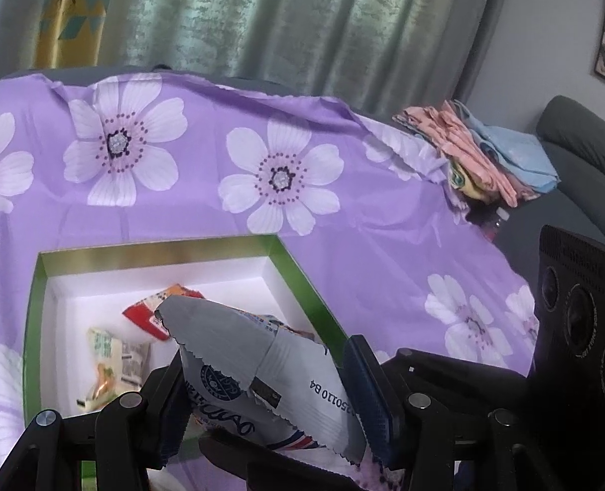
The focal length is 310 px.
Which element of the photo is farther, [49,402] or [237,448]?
[49,402]

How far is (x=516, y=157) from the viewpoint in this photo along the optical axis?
2.406 ft

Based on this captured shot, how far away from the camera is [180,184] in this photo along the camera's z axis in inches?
19.42

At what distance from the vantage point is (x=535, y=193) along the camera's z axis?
69.2cm

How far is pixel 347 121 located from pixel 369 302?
0.359m

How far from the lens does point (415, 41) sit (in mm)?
1002

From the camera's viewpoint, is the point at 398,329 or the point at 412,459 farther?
the point at 398,329

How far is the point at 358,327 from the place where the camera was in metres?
0.380

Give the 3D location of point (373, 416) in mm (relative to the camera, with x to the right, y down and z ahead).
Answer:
(23, 51, 81)

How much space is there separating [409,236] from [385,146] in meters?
0.198

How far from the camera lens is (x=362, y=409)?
0.089 m

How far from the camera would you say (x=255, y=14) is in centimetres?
73.0

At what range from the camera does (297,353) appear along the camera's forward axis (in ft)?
0.321

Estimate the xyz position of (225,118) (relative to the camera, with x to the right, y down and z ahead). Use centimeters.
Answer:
(-13.1, -22.6, 49.4)

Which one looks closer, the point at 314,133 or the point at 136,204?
the point at 136,204

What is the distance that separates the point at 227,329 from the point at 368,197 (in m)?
0.561

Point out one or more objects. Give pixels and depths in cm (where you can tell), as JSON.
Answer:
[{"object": "pale packet", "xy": [114, 359], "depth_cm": 20.3}, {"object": "green-rimmed white box", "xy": [160, 249], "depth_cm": 29.4}, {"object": "grey sofa", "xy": [602, 160]}, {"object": "puffed silver-and-white snack bag", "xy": [279, 359], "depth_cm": 9.1}, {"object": "purple flowered cloth", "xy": [328, 230], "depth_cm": 53.8}]

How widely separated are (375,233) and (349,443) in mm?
529
